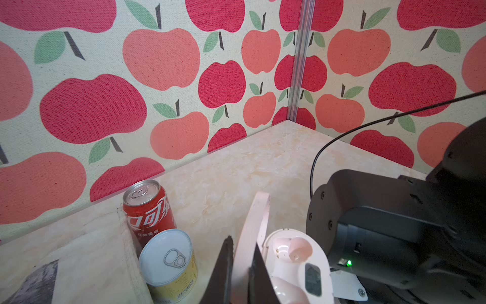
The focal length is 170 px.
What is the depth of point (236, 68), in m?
0.571
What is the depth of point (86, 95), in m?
0.361
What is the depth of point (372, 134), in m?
0.605
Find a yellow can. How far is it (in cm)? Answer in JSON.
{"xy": [167, 259], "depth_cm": 24.3}
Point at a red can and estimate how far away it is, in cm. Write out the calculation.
Location: (147, 210)
Endpoints: (133, 184), (160, 231)
Span in pixels = √((160 - 133)² + (231 - 184)²) = 54 px
Actual span ≈ 8.5 cm
Depth = focal length × actual span / span in pixels = 170 × 8.5 / 54 = 26.8 cm
